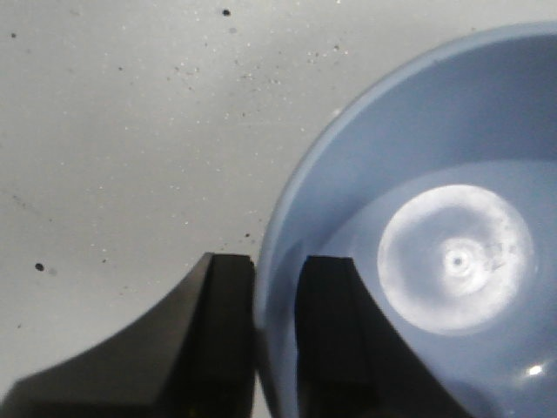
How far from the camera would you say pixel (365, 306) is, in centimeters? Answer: 9.2 cm.
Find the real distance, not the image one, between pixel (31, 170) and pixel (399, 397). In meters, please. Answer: 0.145 m.
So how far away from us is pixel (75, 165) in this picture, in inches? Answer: 6.1 in.
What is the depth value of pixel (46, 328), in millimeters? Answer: 161 mm.
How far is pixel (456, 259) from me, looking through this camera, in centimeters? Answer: 15.1 cm.
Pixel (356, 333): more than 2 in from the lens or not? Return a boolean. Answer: True
